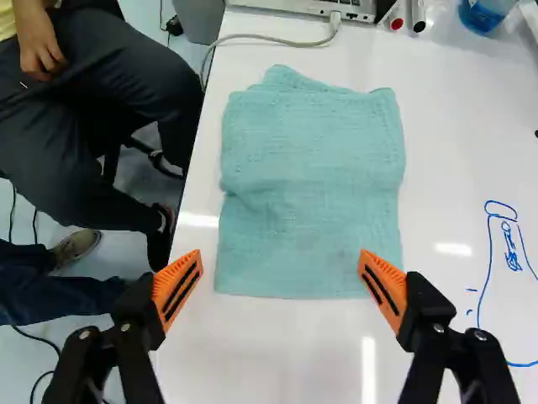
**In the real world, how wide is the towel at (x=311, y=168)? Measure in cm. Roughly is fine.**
18 centimeters, roughly.

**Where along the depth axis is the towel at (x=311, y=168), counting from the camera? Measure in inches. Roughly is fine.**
Its depth is about 8 inches.

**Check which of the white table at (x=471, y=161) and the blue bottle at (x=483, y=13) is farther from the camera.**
The blue bottle is the more distant one.

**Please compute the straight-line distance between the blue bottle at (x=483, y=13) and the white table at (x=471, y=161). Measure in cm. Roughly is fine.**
That's roughly 26 centimeters.

